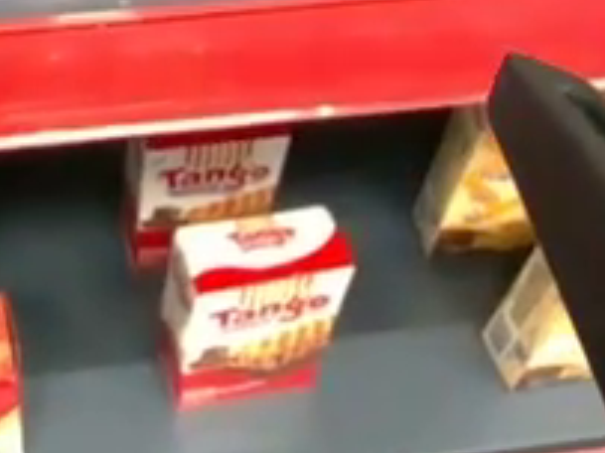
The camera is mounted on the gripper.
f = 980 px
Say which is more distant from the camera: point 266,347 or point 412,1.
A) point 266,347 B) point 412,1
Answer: A)
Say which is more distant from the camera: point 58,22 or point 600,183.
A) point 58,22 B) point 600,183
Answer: A)
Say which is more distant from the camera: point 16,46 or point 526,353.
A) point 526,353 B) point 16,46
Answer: A)
